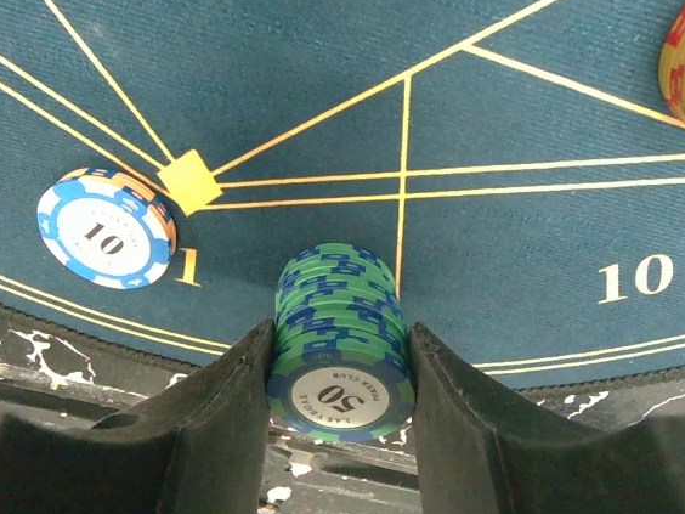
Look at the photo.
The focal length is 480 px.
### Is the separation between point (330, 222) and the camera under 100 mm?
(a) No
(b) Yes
a

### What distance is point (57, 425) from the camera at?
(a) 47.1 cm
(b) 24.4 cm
b

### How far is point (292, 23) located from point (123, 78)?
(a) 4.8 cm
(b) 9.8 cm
a

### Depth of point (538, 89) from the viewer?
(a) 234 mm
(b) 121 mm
b

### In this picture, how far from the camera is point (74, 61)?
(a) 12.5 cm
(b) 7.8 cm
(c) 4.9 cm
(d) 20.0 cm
a

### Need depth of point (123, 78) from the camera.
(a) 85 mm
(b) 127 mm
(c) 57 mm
b

